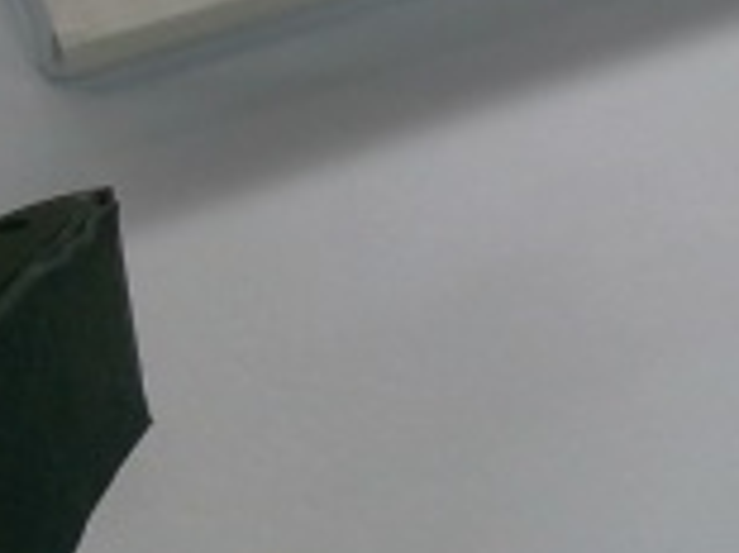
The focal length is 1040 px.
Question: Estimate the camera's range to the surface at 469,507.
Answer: I'd say 21.4 cm.

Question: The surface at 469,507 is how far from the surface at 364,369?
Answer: Roughly 3.8 cm.

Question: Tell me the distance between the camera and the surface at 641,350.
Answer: The depth is 23.4 cm.

